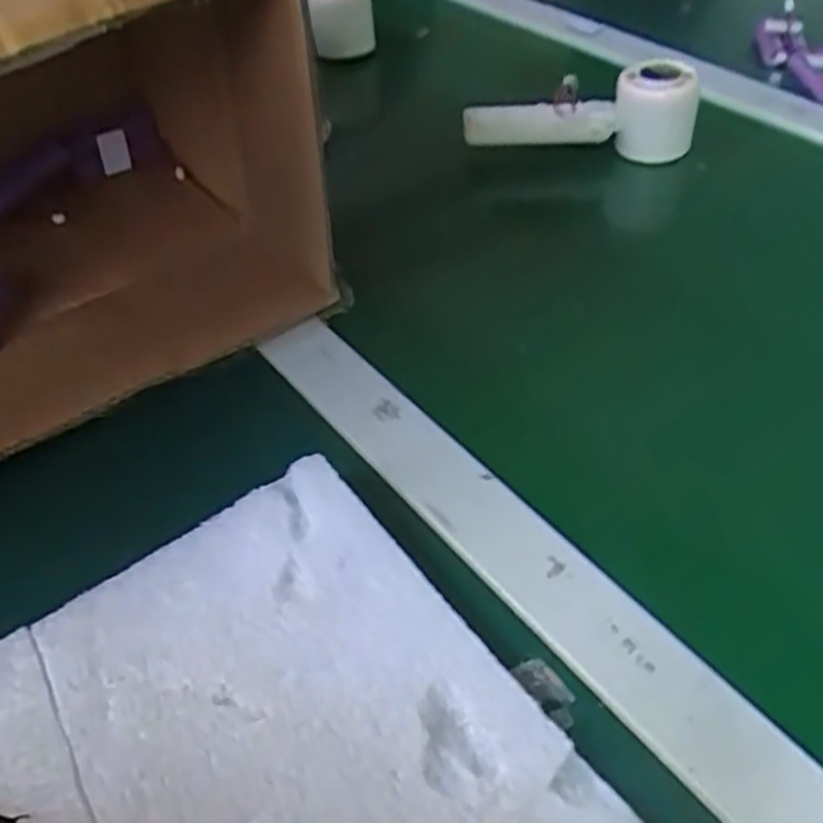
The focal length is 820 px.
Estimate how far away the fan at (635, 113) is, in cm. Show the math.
Opposite edges: (463, 110), (697, 110)
Physical span: about 17.7 cm
Span in pixels = 697 - 463 = 234 px
Depth = focal length * physical span / span in pixels = 820 * 17.7 / 234 = 62.0 cm
